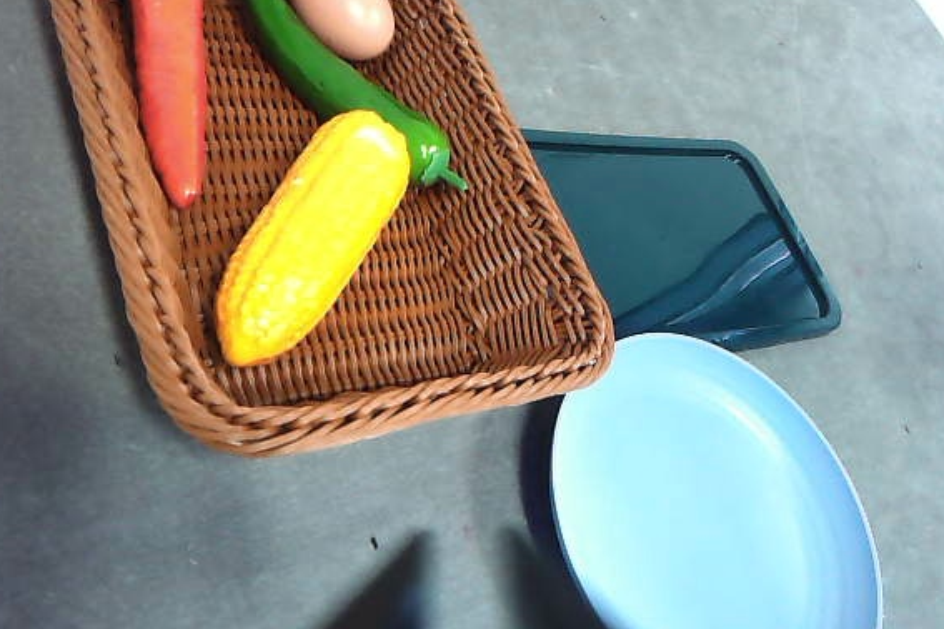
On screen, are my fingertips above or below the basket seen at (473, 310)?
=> In the image, the fingertips are below the basket seen at (473, 310).
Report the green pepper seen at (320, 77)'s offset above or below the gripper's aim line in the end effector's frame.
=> Estimate: 73 millimetres up.
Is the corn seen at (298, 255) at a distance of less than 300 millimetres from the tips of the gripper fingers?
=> Yes.
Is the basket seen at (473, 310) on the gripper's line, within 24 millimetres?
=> No.
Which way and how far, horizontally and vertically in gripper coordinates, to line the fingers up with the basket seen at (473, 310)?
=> Move the gripper 1 millimetre right and 34 millimetres down.
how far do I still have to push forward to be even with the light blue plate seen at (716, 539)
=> Approx. 235 millimetres.
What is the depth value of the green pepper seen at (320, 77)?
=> 375 millimetres, roughly.
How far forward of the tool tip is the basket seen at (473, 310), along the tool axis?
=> I'd say 255 millimetres.
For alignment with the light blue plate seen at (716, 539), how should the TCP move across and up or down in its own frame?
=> Shift 129 millimetres right and 154 millimetres down.
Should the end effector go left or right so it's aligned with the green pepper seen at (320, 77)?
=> I'm going with left.
